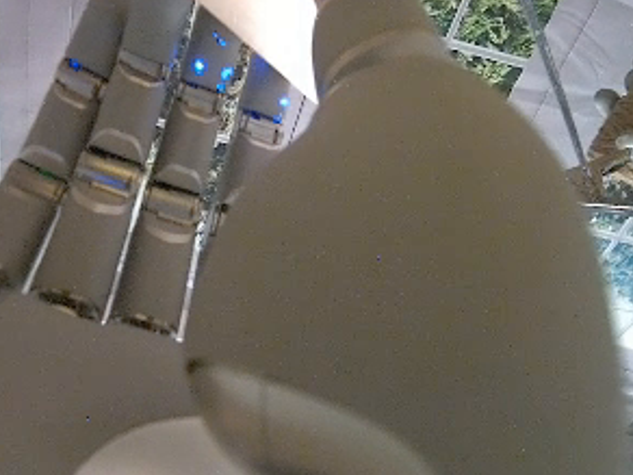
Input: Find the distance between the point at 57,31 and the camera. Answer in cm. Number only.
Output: 58.9
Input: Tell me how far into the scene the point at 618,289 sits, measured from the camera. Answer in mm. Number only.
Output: 978
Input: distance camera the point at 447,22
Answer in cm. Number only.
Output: 68.0
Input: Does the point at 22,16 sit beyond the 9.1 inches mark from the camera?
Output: Yes.
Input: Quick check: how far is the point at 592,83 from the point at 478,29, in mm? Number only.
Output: 189
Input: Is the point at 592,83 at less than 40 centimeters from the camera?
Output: No.
